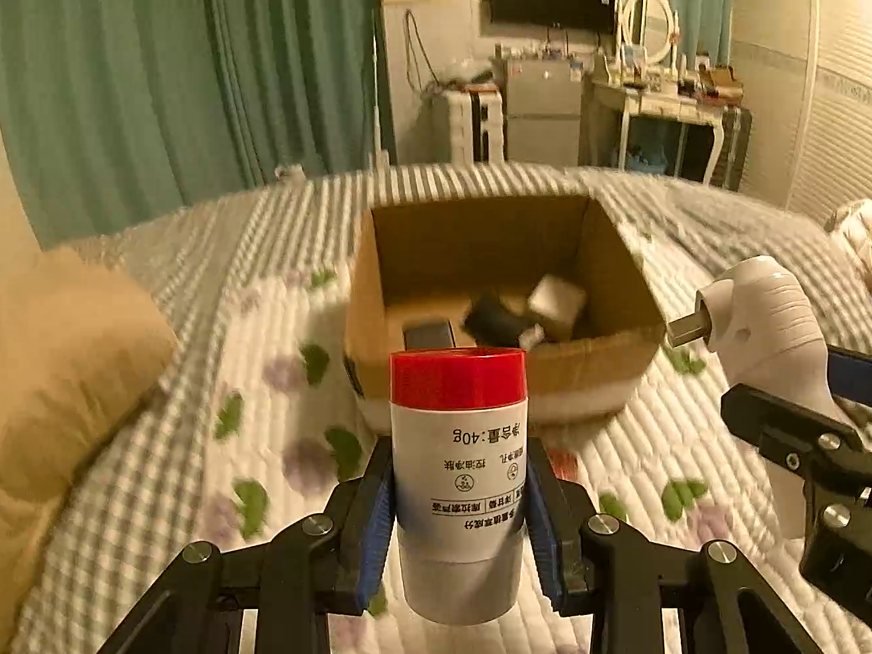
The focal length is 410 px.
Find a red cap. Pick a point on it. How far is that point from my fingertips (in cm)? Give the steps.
Where the fingertips would meet: at (456, 450), depth ≈ 13.1 cm
Red cap: at (438, 380), depth ≈ 8.6 cm
Ahead = object depth - fingertip depth = 8.6 - 13.1 = -4.5 cm
Right of the fingertips ≈ -0.4 cm
Down from the fingertips ≈ -2.7 cm
Straight-line distance = sqrt(ahead^2 + right^2 + down^2) = sqrt((-4.5)^2 + (-0.4)^2 + (-2.7)^2) = 5.3 cm
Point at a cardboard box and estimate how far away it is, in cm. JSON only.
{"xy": [423, 257], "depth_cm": 40.1}
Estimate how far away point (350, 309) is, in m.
0.26
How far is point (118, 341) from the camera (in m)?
0.20
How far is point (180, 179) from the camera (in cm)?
126.7
